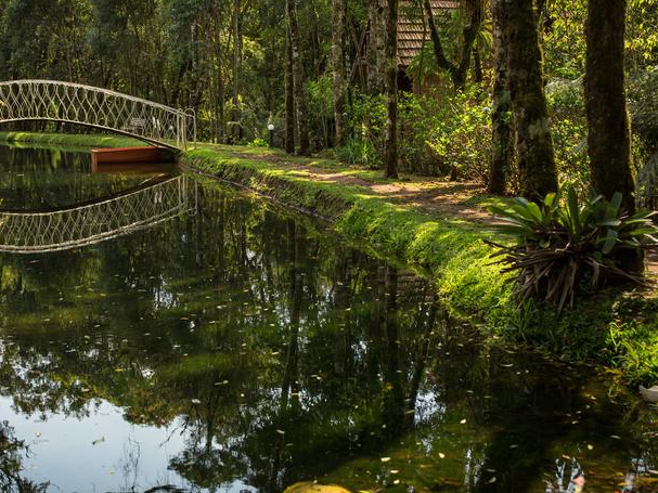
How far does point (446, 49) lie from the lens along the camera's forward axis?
2115 cm

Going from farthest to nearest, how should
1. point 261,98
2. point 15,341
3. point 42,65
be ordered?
point 42,65 > point 261,98 > point 15,341

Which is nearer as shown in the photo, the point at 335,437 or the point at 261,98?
the point at 335,437

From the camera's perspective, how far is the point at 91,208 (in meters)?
19.1

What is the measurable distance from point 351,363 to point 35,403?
9.11ft

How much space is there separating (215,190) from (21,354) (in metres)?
14.3

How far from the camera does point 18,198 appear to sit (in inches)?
822

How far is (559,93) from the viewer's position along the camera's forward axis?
11.8 metres

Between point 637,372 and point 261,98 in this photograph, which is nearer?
point 637,372

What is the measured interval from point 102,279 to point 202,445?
5996mm

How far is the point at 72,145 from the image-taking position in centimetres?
4031

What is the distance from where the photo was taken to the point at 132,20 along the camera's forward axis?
3637cm

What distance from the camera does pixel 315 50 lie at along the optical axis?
3000cm

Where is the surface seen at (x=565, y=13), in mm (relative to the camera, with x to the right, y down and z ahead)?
(5745, -5708, 20677)

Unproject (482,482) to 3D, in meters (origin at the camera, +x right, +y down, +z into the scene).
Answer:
(0.92, 1.42, 5.13)

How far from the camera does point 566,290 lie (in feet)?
24.5

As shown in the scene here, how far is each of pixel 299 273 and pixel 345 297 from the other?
1521 millimetres

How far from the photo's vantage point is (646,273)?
8.04m

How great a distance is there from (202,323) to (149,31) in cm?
3254

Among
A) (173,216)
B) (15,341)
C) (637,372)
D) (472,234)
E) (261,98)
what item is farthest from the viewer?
(261,98)

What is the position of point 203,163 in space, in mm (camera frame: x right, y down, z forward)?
(-3960, -2629, 25701)

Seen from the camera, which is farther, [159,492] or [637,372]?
[637,372]

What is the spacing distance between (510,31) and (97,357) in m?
5.95
